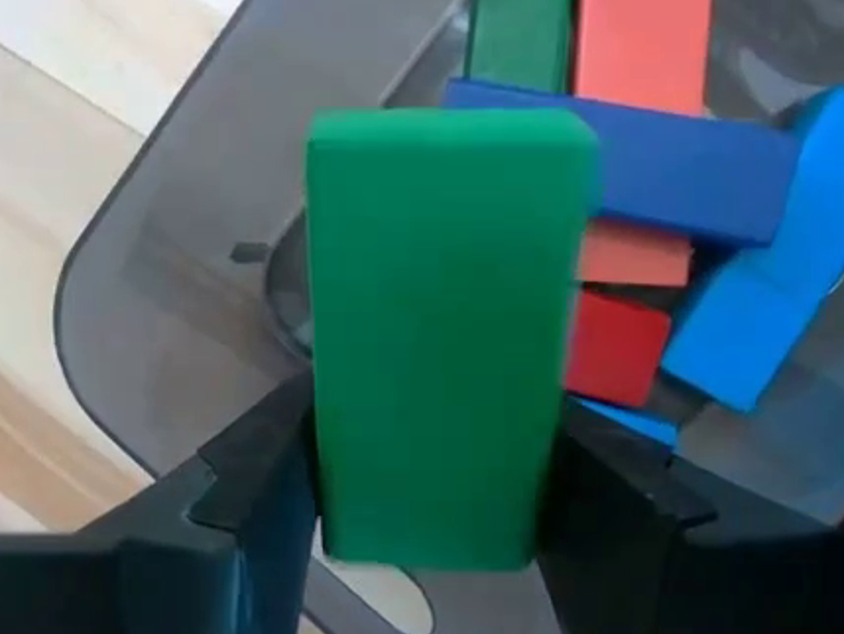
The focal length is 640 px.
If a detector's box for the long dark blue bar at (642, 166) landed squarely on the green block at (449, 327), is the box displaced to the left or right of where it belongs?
left
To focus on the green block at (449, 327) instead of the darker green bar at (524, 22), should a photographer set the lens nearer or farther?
nearer
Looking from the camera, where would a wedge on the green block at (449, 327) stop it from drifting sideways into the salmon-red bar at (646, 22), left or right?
right
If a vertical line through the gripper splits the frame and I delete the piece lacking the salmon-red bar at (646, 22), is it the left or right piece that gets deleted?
left
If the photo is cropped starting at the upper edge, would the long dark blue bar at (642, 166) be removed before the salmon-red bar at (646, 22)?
no
